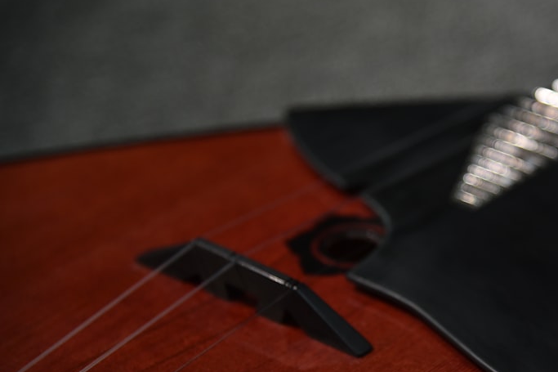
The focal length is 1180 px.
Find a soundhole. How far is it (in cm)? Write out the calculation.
Position in the image: (337, 244)
Opposite edges: (298, 256), (382, 229)
Apparent span = √((382 - 298)² + (256 - 229)²) = 88 px
Physical span ≈ 3.7 cm
Depth = focal length × physical span / apparent span = 1180 × 3.7 / 88 = 49.6 cm
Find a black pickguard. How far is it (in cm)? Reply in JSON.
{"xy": [511, 262], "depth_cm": 46.2}
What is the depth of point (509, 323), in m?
0.435
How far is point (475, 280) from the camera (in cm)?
45.3
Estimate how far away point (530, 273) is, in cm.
45.7
